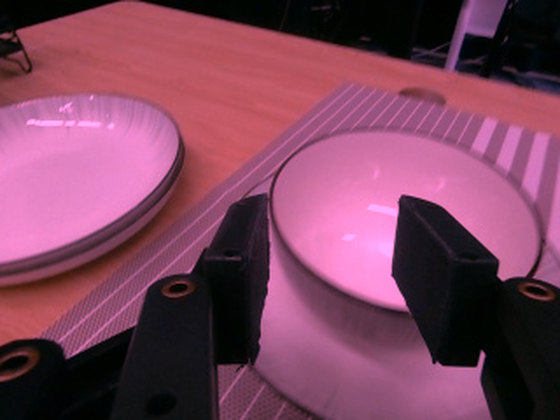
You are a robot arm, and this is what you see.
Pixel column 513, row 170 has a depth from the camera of 29.7 centimeters.
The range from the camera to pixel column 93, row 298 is 21.7 centimeters.
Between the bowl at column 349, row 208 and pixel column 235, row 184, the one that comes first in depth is the bowl at column 349, row 208.
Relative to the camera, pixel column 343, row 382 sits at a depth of 16.7 centimeters.
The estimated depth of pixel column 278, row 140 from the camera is 33.3 centimeters.
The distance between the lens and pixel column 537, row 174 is 29.3 centimeters.
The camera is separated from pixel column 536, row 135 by 33.3 centimeters.
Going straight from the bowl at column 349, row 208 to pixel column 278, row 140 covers 14.1 centimeters.
